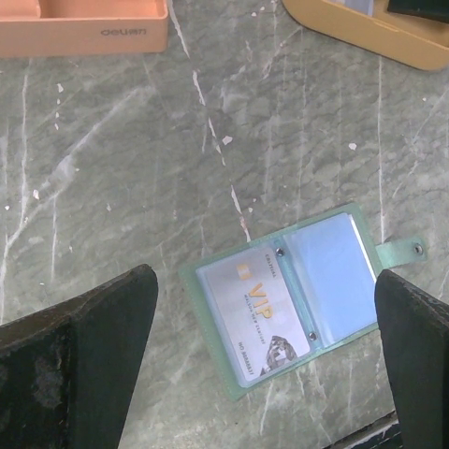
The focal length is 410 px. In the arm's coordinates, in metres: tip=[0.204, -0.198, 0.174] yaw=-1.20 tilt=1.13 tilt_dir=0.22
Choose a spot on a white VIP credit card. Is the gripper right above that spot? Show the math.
White VIP credit card: at (251, 295)
Where the gripper would land: (208, 293)
Offset right in the image ≈ 0.031 m
Offset up in the image ≈ 0.001 m
Image right, in the arm's axes = (cos(yaw), sin(yaw)) = (cos(-1.20), sin(-1.20)) = (0.362, -0.932)
Image up, in the arm's axes = (-sin(yaw), cos(yaw)) = (0.932, 0.362)
Move = offset right × image right + offset up × image up = 0.031 × (0.362, -0.932) + 0.001 × (0.932, 0.362) = (0.012, -0.029) m
Target = tip + move = (0.204, -0.198) + (0.012, -0.029) = (0.216, -0.227) m
Distance to move = √(0.012² + (-0.029)²) = 0.031 m
Lined up (within 0.02 m)? 0.031 ≥ 0.02, so no
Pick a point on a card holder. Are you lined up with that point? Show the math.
Card holder: at (281, 292)
Where the gripper would land: (208, 293)
Offset right in the image ≈ 0.055 m
Offset up in the image ≈ 0.003 m
Image right, in the arm's axes = (cos(yaw), sin(yaw)) = (cos(-1.20), sin(-1.20)) = (0.362, -0.932)
Image up, in the arm's axes = (-sin(yaw), cos(yaw)) = (0.932, 0.362)
Move = offset right × image right + offset up × image up = 0.055 × (0.362, -0.932) + 0.003 × (0.932, 0.362) = (0.023, -0.050) m
Target = tip + move = (0.204, -0.198) + (0.023, -0.050) = (0.227, -0.248) m
Distance to move = √(0.023² + (-0.050)²) = 0.055 m
Lined up (within 0.02 m)? 0.055 ≥ 0.02, so no
